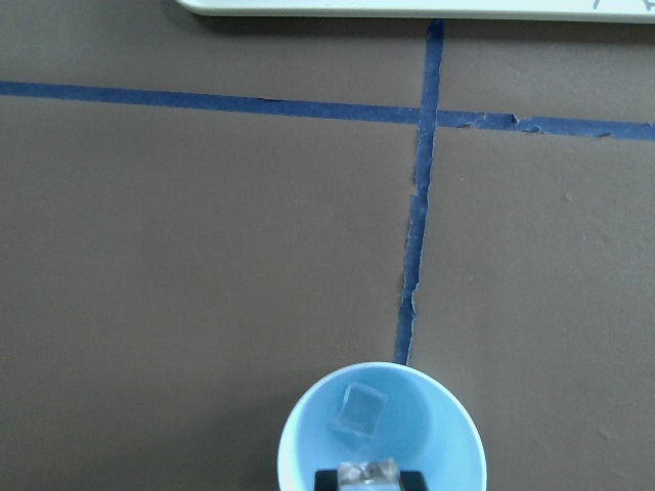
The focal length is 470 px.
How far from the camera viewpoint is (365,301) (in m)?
0.265

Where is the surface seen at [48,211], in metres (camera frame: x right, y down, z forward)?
(-0.176, -0.020, 0.296)

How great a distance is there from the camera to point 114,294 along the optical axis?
0.284 metres

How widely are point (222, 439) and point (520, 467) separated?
16.0 cm

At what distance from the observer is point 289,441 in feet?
0.627

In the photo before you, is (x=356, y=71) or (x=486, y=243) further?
(x=356, y=71)

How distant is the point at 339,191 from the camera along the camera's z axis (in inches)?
10.83

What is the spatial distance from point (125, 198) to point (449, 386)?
0.721ft

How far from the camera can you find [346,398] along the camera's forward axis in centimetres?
25.3

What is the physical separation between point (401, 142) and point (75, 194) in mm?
204

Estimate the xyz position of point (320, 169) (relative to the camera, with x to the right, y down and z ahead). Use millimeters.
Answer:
(-5, -44, 278)

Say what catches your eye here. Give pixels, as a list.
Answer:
- small clear ice cube (367, 473)

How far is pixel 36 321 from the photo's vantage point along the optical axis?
0.945 ft

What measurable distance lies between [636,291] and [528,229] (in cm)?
6.3

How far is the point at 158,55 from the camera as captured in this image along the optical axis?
30.1 centimetres

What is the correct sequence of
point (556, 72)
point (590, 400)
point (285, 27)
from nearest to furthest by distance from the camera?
point (590, 400) < point (556, 72) < point (285, 27)

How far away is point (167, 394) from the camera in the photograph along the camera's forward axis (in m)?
0.272

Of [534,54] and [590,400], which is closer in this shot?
[590,400]
